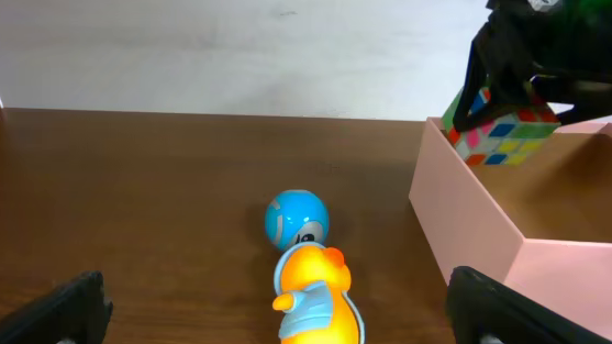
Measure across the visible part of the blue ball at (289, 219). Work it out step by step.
True size ≈ 5.7 cm
Edge pixels: (265, 224), (327, 213)
Size in pixels = √((327 - 265)² + (224 - 213)²) = 63 px
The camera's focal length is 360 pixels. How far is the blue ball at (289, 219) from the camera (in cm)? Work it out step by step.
Depth = focal length × true size / size in pixels = 360 × 5.7 / 63 = 32.6 cm
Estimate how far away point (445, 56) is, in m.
0.568
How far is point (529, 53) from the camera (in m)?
0.229
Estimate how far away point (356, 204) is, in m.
0.412
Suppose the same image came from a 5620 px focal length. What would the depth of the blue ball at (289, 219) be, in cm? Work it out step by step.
Depth = focal length × true size / size in pixels = 5620 × 5.7 / 63 = 508.5 cm
